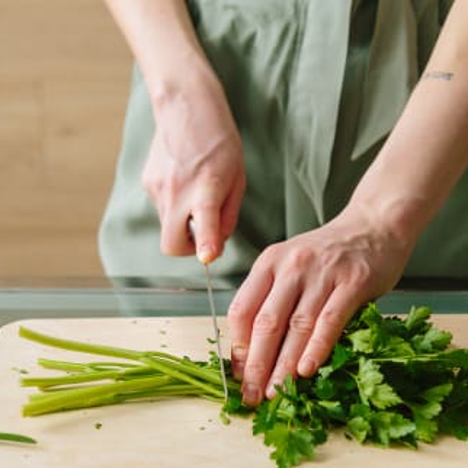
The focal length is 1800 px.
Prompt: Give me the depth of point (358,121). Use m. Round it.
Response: 1.39 m

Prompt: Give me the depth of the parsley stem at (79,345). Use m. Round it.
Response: 1.21 m

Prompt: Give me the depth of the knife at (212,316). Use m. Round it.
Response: 1.23 m

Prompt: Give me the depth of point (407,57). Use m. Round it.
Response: 1.37 m

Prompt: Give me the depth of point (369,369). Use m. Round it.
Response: 1.11 m

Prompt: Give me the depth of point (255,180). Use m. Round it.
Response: 1.41 m

